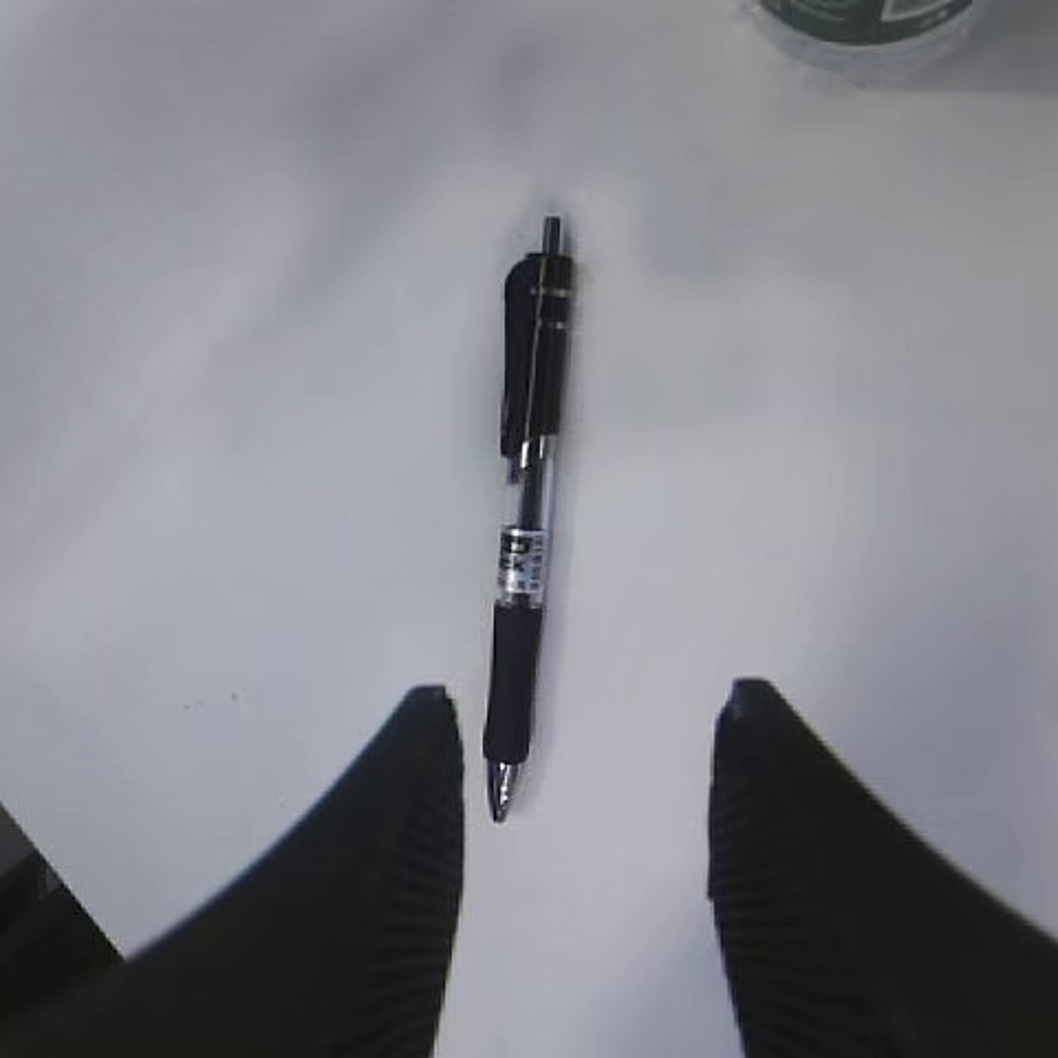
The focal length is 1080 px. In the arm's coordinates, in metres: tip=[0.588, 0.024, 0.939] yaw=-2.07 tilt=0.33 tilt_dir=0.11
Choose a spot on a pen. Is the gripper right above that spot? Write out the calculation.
Pen: at (543, 281)
Spot straight below the gripper: (682, 497)
Offset right in the picture ≈ -0.033 m
Offset up in the picture ≈ 0.052 m
Picture right, in the arm's axes = (cos(yaw), sin(yaw)) = (cos(-2.07), sin(-2.07)) = (-0.479, -0.878)
Picture up, in the arm's axes = (-sin(yaw), cos(yaw)) = (0.878, -0.479)
Move = offset right × picture right + offset up × picture up = -0.033 × (-0.479, -0.878) + 0.052 × (0.878, -0.479) = (0.061, 0.004) m
New position = tip + move = (0.588, 0.024) + (0.061, 0.004) = (0.649, 0.028) m
Distance to move = √(0.061² + 0.004²) = 0.061 m
Lined up (within 0.02 m)? 0.061 ≥ 0.02, so no
